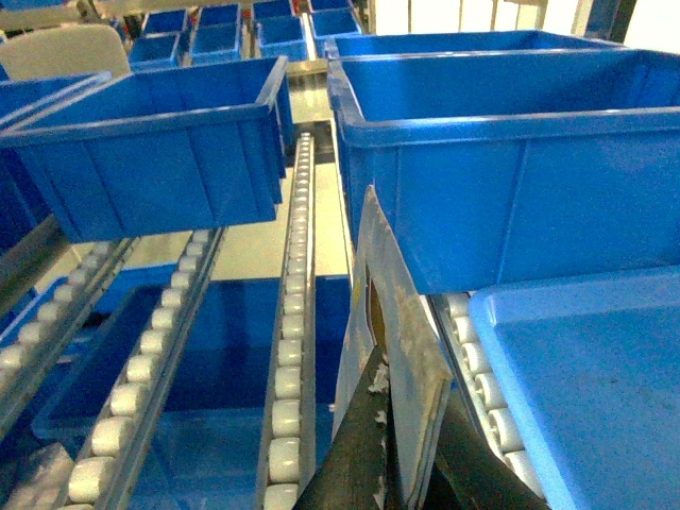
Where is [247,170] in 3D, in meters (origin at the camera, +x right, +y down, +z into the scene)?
(-0.140, -0.126, 0.575)

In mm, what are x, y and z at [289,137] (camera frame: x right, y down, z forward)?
(-125, -255, 862)

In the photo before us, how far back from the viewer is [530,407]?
0.29m

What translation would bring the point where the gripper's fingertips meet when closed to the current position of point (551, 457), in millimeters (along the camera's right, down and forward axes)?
(115, 97, 163)

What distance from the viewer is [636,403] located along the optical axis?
12.57 inches

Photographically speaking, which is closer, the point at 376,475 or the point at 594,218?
the point at 376,475

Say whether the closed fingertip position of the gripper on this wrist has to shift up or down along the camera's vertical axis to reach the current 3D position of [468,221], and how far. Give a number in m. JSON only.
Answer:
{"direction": "up", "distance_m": 0.060}

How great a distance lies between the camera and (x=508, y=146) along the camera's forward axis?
0.34 meters

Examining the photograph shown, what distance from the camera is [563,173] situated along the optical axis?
1.179 ft

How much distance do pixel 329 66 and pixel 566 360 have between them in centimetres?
45.4

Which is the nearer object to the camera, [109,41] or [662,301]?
[662,301]

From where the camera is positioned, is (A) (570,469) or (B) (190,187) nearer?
(A) (570,469)

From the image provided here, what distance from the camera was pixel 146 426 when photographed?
0.38 m

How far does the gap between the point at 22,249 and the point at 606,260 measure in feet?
2.36

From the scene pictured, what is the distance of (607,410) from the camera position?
31.5 cm

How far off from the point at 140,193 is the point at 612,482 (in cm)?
59.3

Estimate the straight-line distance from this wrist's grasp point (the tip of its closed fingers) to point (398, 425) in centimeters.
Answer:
2.7

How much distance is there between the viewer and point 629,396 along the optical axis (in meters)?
0.32

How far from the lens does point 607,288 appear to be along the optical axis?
409 millimetres

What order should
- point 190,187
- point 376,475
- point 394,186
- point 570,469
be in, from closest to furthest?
point 376,475, point 570,469, point 394,186, point 190,187

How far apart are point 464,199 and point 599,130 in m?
0.11

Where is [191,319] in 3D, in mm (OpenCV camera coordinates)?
(-190, 66, 509)

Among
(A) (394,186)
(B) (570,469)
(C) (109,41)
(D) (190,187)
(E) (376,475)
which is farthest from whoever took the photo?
(C) (109,41)

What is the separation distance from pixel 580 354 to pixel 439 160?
0.20m

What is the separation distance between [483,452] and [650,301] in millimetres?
436

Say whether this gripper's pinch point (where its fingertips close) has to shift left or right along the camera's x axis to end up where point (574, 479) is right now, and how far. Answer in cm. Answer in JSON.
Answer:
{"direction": "right", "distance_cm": 13.4}

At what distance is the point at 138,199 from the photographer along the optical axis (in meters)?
0.58
